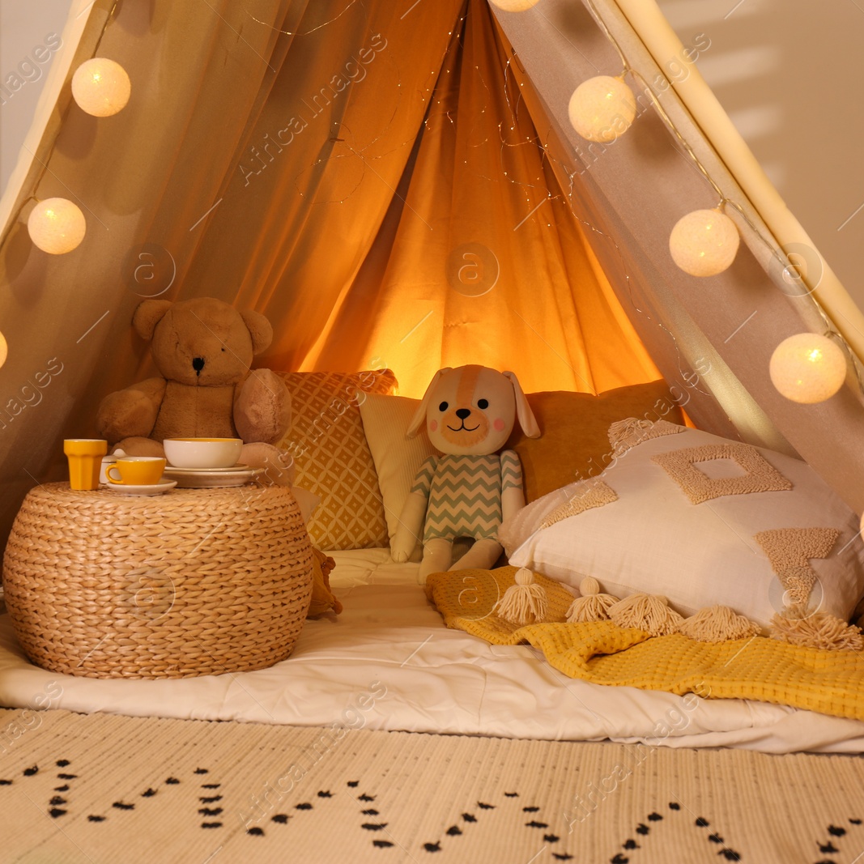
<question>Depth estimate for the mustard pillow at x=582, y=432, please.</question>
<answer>Looks like 193 centimetres.</answer>
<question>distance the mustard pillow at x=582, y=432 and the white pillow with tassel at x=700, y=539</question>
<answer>About 46 centimetres.</answer>
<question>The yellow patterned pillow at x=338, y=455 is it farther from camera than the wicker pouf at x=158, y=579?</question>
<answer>yep</answer>
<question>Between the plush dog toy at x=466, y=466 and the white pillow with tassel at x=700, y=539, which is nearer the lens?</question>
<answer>It's the white pillow with tassel.</answer>
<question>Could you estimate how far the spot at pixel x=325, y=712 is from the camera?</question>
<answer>About 127 centimetres.</answer>
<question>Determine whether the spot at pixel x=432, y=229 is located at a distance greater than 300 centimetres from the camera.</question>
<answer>nope</answer>
